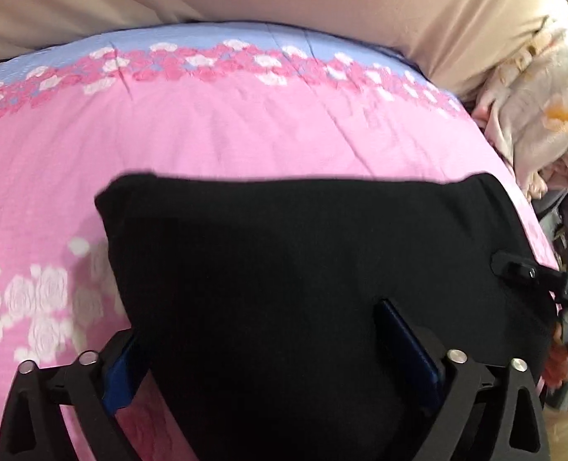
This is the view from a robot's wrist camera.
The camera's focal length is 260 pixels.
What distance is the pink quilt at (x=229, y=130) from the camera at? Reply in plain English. 0.182 m or so.
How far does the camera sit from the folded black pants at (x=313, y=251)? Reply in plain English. Somewhere near 0.125 m.
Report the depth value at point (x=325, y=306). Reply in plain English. Approximately 0.113 m.
